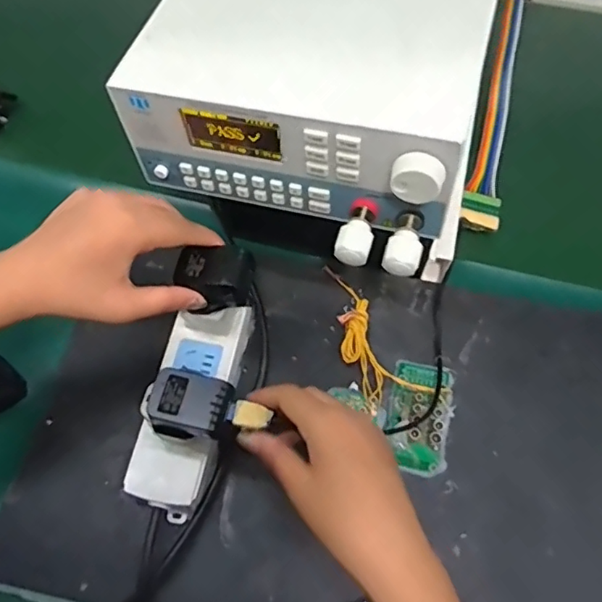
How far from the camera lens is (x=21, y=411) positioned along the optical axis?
441 millimetres

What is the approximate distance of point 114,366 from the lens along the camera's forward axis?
455mm

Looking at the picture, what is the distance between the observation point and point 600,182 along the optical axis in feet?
2.329

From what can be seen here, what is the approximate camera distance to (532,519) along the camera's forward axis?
40.5 centimetres

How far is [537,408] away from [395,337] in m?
0.120

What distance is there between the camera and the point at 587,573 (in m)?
0.388

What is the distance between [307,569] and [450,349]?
201mm

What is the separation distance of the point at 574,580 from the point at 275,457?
231 millimetres

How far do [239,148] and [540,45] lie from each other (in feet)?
1.795

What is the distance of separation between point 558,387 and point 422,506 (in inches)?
5.58

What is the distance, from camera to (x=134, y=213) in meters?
0.336

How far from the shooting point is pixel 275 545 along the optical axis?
0.398 metres

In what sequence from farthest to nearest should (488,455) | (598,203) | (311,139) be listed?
(598,203)
(488,455)
(311,139)

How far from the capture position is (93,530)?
0.404 metres

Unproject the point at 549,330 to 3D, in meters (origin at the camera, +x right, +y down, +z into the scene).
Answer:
(0.204, 0.024, 0.468)

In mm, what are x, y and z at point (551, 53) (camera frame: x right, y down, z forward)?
(317, -313, 722)

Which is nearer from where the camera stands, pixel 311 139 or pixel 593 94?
pixel 311 139

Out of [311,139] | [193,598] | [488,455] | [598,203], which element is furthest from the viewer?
[598,203]

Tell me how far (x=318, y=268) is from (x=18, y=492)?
29.2 centimetres

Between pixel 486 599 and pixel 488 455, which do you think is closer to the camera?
pixel 486 599

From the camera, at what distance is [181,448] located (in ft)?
1.297

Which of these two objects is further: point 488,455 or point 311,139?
point 488,455

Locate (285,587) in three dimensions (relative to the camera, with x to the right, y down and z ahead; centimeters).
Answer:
(-1.1, 19.5, 38.5)
